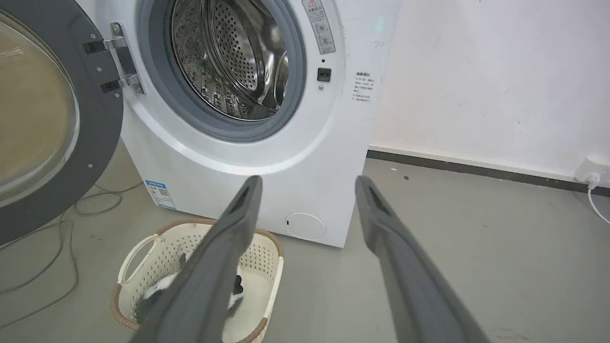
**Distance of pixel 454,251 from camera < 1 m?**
Yes

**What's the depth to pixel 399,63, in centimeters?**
Roughly 81.0 cm

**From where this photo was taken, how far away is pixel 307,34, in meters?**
Roughly 0.374 m

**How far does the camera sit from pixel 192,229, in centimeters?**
Roughly 57.3 cm

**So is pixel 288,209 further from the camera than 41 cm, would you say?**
Yes

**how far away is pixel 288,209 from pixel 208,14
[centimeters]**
Roughly 69.8 cm

